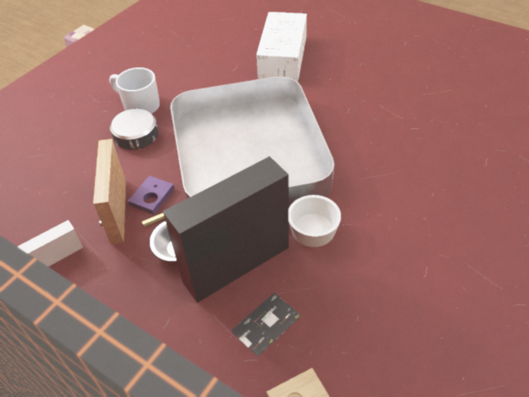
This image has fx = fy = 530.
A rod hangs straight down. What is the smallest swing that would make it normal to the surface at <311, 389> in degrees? 0°
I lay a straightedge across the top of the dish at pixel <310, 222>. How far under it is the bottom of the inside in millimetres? 34 millimeters
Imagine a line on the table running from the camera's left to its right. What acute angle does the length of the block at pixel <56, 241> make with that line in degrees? 37°
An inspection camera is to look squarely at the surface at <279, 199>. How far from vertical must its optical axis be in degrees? 90°
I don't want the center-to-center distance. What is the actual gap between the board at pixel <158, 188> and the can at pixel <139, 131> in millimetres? 82 millimeters
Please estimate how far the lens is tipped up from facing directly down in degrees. 41°
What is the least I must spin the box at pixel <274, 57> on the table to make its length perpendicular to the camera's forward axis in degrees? 81°
